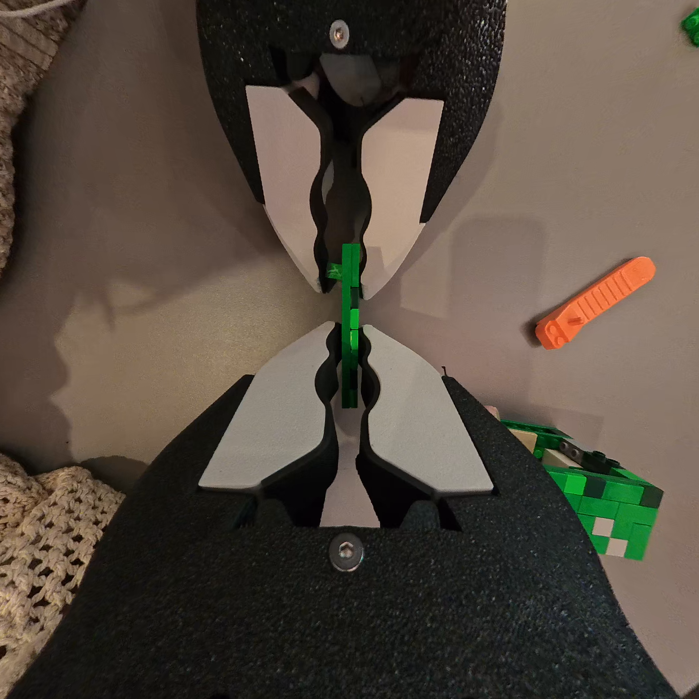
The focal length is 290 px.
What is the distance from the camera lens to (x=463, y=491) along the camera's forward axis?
63mm

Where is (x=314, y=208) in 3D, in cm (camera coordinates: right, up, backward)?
(-1.6, 6.2, -12.9)

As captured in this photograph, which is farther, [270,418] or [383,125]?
[383,125]

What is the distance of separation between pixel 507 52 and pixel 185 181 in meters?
0.190

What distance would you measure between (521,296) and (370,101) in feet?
0.423

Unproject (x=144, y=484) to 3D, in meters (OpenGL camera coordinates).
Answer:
(-0.044, -0.029, -0.063)

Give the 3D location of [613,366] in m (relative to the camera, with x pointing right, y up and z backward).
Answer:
(0.160, -0.010, -0.178)

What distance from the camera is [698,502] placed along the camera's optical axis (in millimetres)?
187

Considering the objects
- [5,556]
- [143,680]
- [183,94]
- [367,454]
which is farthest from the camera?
[183,94]

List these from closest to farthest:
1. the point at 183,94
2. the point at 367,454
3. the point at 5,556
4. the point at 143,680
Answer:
the point at 143,680 → the point at 367,454 → the point at 5,556 → the point at 183,94

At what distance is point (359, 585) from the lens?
0.045 metres

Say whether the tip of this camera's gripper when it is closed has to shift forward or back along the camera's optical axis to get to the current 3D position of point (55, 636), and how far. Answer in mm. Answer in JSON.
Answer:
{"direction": "back", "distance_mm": 100}

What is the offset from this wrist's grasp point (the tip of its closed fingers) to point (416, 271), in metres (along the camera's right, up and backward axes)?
(0.040, 0.036, -0.030)

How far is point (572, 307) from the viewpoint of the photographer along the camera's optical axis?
0.548 feet

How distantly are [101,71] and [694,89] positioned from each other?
322 millimetres

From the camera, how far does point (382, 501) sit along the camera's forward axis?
0.244ft

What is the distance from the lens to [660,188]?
0.164 meters

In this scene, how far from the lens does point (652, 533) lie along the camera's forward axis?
0.627ft

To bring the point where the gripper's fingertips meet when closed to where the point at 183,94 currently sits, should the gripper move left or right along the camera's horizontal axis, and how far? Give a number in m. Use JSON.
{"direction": "left", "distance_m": 0.092}

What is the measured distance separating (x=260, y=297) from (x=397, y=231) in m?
0.092

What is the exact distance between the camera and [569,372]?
179 mm

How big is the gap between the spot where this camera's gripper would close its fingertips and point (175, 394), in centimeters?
12.5

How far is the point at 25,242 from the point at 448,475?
0.850 feet

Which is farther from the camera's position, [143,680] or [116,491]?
[116,491]

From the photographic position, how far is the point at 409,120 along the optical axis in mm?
99

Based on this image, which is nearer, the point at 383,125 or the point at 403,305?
the point at 383,125

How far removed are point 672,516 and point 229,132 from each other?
0.327 metres
